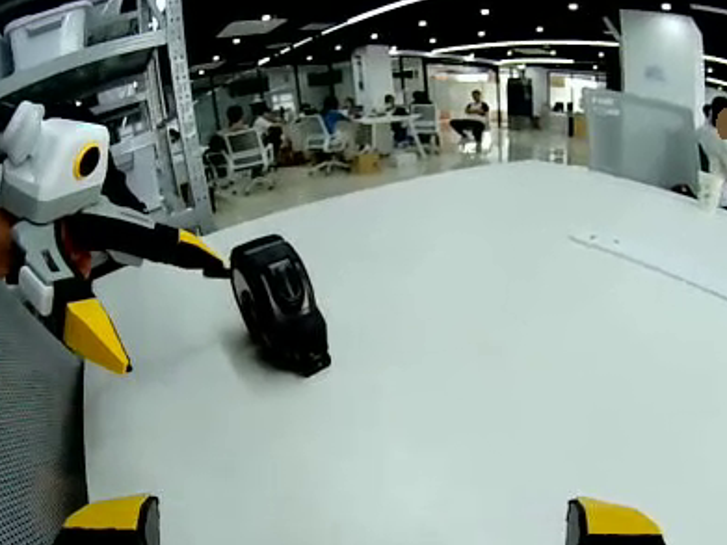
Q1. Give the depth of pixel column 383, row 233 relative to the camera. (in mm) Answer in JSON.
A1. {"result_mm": 522}

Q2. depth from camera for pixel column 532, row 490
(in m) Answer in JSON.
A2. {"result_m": 0.163}

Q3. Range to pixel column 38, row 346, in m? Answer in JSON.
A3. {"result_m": 0.269}

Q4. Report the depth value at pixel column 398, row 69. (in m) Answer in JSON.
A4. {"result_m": 5.442}

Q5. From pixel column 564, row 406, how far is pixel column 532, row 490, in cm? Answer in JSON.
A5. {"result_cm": 6.7}

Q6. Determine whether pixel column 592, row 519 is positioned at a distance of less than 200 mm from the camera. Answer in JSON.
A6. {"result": true}

